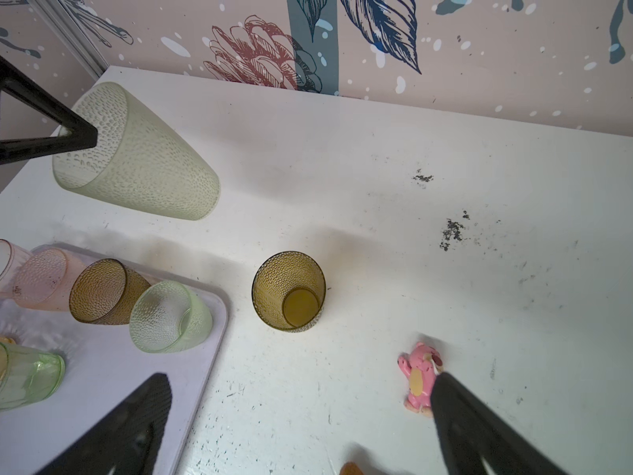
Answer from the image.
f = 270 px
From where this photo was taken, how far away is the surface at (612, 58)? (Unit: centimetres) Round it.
36 cm
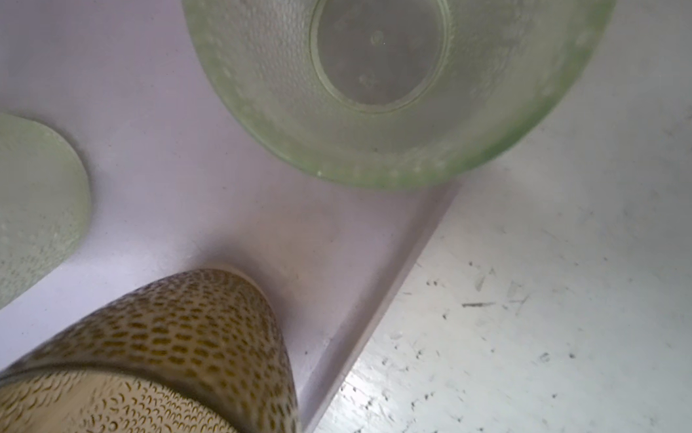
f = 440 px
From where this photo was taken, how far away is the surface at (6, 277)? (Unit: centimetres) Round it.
12 cm
